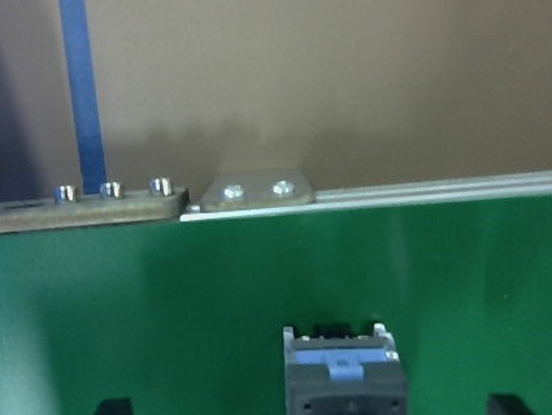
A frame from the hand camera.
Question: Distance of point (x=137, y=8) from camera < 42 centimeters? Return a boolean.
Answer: True

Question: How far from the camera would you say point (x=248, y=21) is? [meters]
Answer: About 0.229 meters.

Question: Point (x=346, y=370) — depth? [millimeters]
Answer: About 158 millimeters.

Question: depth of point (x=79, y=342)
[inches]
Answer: About 7.1 inches.

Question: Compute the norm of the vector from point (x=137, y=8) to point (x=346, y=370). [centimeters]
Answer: About 15.5 centimeters.

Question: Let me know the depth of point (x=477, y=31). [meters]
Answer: About 0.230 meters.

